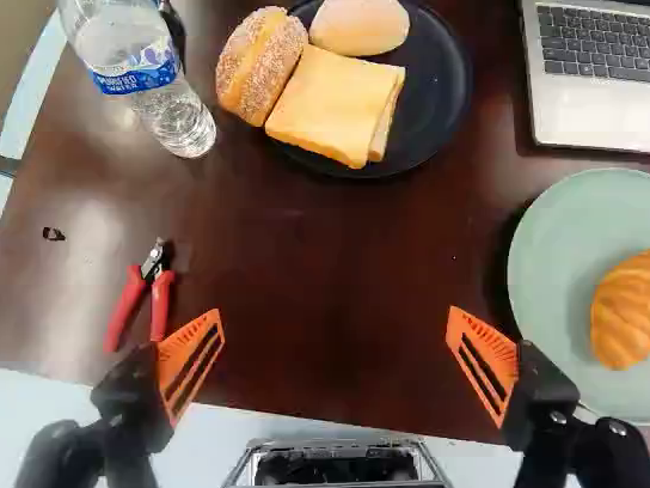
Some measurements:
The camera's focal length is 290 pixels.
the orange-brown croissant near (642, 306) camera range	23.4 centimetres
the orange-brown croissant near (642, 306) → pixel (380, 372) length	24.2 centimetres
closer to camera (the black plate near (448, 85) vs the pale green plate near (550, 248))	The pale green plate
